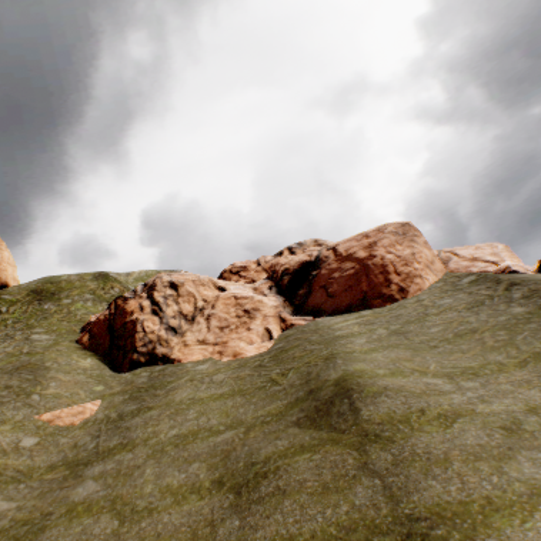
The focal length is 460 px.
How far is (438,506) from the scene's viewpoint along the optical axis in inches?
313

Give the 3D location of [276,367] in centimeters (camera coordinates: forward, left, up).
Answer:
(1884, -18, -413)

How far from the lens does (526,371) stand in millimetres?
13093

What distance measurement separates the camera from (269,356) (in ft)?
69.6

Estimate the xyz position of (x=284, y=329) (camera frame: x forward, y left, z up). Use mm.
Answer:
(26127, -711, -3476)

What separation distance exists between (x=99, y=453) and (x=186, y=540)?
6.85 meters

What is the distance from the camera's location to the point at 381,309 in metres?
24.6

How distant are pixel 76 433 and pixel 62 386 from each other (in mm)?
6259

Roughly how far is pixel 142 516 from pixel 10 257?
5490 cm

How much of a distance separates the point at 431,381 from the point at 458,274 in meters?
14.3

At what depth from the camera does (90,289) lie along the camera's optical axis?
46812 millimetres

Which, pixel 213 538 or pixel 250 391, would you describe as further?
pixel 250 391

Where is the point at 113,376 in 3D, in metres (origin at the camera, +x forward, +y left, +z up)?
(24.87, 9.06, -6.14)

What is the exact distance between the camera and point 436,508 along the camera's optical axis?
790 cm

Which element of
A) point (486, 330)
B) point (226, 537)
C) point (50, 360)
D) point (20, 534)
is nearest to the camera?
point (226, 537)

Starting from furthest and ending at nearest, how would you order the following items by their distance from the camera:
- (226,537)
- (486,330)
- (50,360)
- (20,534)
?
(50,360) > (486,330) > (20,534) > (226,537)

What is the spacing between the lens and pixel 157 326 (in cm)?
2787

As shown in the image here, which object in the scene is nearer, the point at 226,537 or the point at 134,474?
the point at 226,537

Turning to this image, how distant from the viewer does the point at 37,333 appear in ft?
116

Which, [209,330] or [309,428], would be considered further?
[209,330]

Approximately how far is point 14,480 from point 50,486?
2.15m

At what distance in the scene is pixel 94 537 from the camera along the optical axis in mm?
9874

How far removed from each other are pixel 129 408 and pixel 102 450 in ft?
12.4
